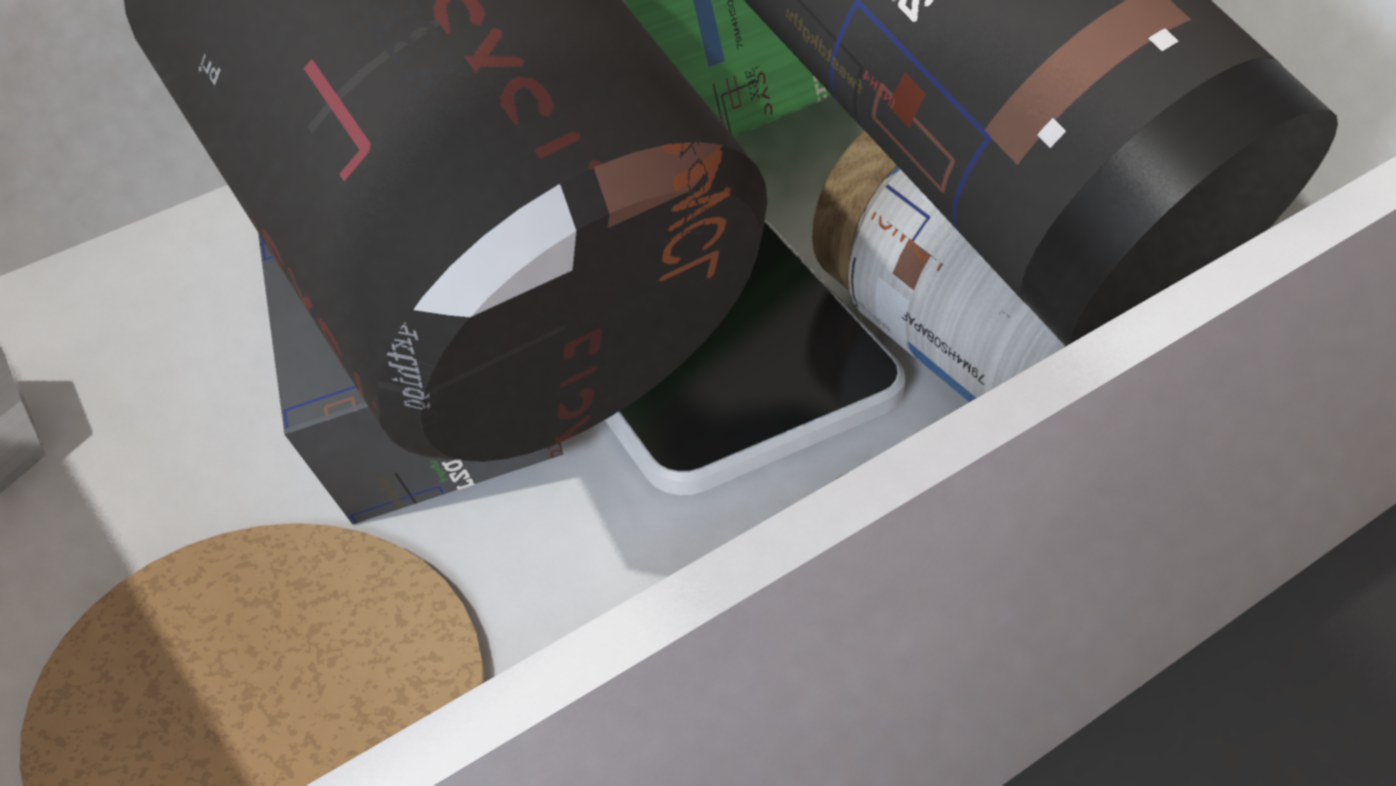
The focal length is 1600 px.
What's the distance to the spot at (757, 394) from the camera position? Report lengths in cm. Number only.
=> 41.1
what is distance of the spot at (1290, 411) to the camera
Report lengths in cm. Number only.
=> 31.7
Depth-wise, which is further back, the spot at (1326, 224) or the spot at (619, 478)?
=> spot at (619, 478)
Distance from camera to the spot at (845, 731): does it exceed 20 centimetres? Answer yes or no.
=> yes
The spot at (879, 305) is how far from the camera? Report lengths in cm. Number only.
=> 40.7
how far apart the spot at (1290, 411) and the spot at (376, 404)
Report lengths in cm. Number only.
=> 17.8
